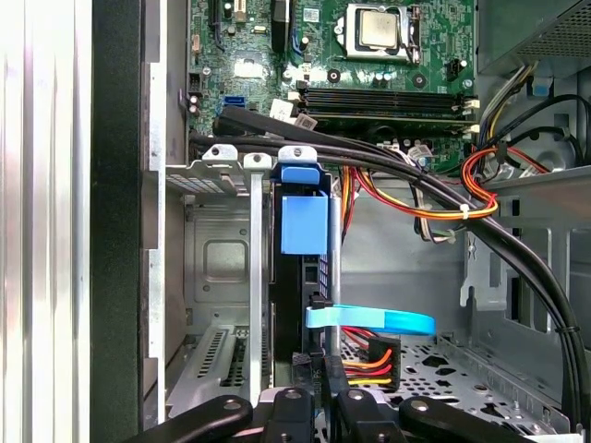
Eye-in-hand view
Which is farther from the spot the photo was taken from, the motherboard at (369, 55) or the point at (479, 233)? It would be the motherboard at (369, 55).
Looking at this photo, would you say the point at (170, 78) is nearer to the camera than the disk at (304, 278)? no
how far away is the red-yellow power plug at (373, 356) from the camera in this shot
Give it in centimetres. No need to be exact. It's roughly 18 centimetres from the lens.
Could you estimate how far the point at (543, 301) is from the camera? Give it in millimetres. Its depth is about 207 millimetres.
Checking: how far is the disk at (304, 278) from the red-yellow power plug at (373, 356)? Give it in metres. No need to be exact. The distance is about 0.06 metres.
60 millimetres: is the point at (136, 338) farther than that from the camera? yes
